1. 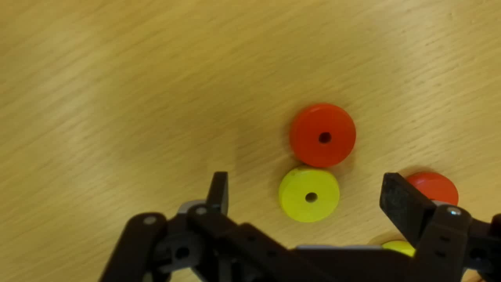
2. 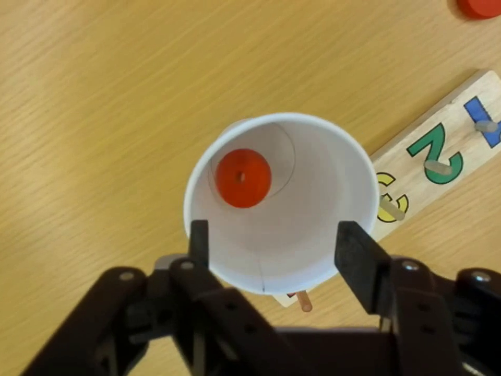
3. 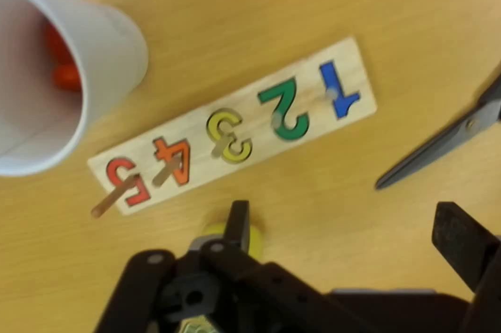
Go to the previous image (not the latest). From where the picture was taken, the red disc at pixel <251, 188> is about 10 in away.
